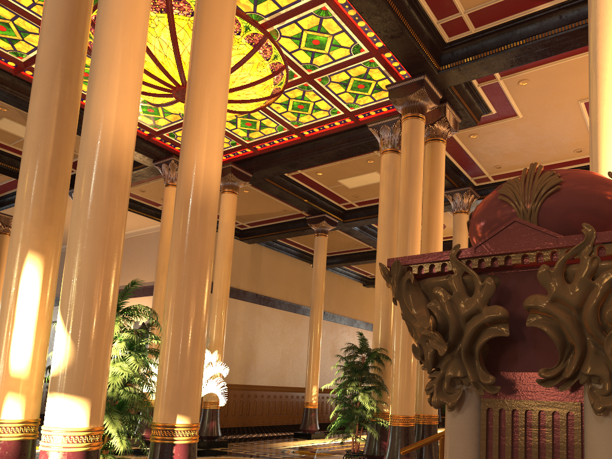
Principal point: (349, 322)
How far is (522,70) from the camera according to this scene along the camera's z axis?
7.98m

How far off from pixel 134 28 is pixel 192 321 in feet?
7.02

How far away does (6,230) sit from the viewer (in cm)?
1501

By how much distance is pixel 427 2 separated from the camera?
21.9 ft

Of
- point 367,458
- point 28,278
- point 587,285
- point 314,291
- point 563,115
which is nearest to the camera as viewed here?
point 587,285

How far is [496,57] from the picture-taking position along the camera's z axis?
7.22m

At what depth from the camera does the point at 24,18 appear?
23.7 feet

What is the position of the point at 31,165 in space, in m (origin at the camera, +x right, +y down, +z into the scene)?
(-2.42, -1.19, 3.96)

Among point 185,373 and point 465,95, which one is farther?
point 465,95

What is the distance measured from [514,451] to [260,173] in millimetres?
11327

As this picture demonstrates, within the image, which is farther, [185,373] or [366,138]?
[366,138]

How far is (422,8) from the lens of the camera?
675 cm

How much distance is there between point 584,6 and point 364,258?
12.4m

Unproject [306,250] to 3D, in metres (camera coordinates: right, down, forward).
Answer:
(-1.49, -2.58, 18.61)

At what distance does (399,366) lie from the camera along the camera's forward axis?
7333 millimetres

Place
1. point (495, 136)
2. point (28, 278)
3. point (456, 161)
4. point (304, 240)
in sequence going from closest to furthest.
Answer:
1. point (28, 278)
2. point (495, 136)
3. point (456, 161)
4. point (304, 240)

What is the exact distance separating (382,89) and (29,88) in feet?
19.6

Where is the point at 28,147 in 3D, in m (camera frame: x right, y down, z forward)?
(-2.46, -1.34, 3.99)

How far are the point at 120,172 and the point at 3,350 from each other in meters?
1.55

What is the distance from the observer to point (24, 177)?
3.95m

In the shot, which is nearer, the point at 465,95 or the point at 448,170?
the point at 465,95

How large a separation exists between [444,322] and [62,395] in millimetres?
3149

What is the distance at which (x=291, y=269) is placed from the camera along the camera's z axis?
18.8 metres
